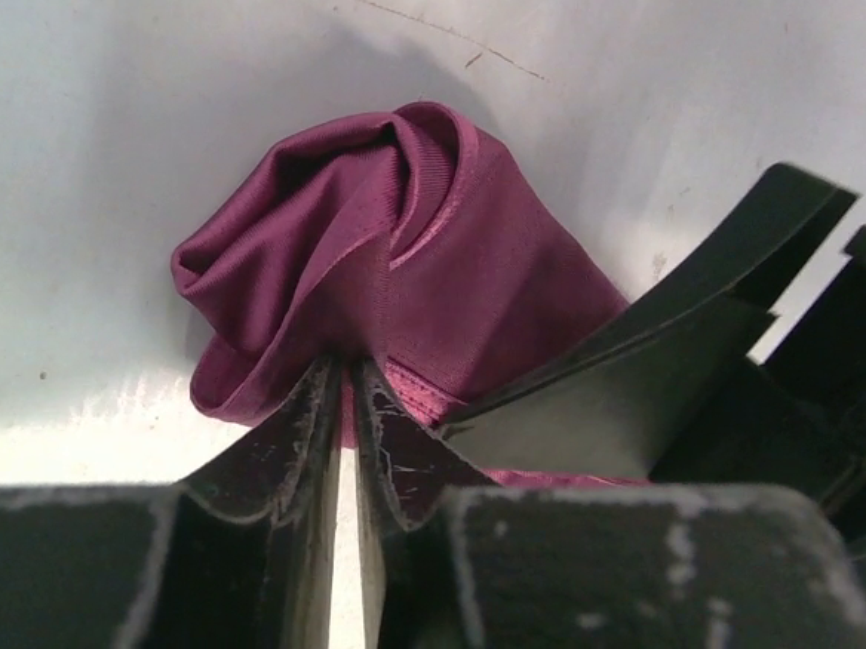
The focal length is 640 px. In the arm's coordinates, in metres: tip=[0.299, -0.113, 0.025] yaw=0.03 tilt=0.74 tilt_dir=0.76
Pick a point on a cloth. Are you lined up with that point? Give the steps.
Cloth: pixel (384, 249)
Going straight down, the gripper lands at: (301, 342)
Offset right in the image ≈ 0.008 m
Offset up in the image ≈ 0.031 m
Image right, in the arm's axes = (cos(yaw), sin(yaw)) = (cos(0.03), sin(0.03)) = (1.000, 0.030)
Image up, in the arm's axes = (-sin(yaw), cos(yaw)) = (-0.030, 1.000)
Move = offset right × image right + offset up × image up = 0.008 × (1.000, 0.030) + 0.031 × (-0.030, 1.000) = (0.007, 0.031) m
Goal = tip + move = (0.299, -0.113) + (0.007, 0.031) = (0.306, -0.082) m
Distance to move = √(0.007² + 0.031²) = 0.032 m
Lined up (within 0.02 m)? 0.032 ≥ 0.02, so no
